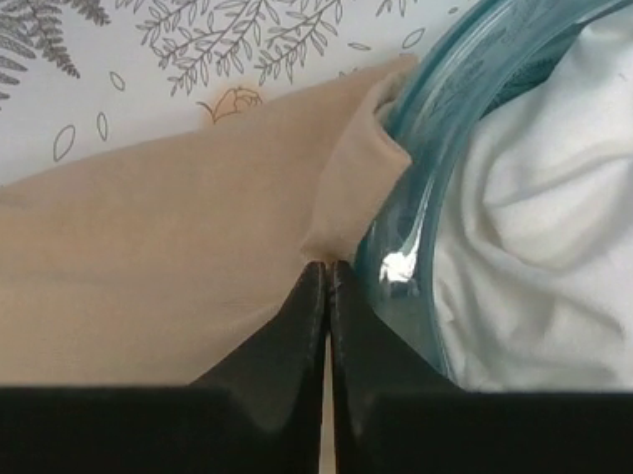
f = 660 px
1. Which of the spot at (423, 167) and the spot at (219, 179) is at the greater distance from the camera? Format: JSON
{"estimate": "spot at (219, 179)"}
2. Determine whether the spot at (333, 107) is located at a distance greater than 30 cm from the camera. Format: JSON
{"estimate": false}
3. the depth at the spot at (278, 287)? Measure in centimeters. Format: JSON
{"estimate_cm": 17.4}
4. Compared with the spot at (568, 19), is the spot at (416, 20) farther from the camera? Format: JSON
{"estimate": true}
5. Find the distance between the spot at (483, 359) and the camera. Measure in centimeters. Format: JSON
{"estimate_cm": 18.8}
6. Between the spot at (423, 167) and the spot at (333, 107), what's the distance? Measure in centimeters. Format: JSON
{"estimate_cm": 5.3}
